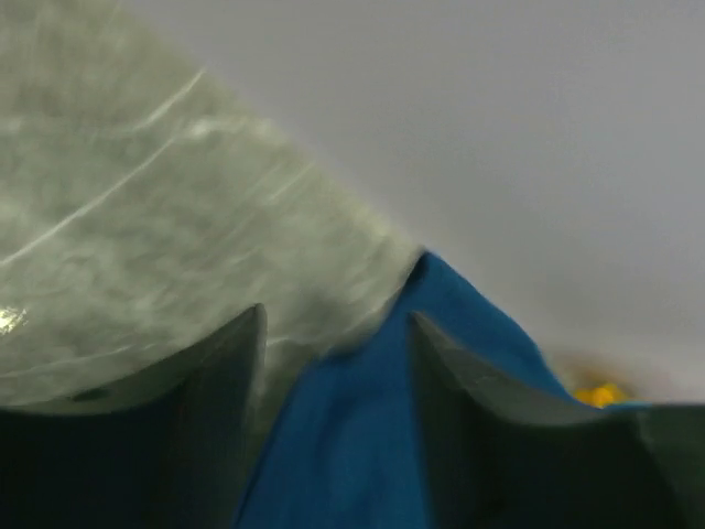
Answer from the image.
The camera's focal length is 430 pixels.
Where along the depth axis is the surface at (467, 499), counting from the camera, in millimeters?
That's 73 mm.
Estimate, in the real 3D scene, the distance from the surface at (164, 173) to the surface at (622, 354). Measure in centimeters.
~66.5 cm
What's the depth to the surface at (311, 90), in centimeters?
Roughly 33.4 cm.
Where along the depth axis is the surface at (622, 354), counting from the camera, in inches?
Around 25.2 in.
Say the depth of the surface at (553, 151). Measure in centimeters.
Estimated at 32.2 cm.
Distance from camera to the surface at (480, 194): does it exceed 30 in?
no
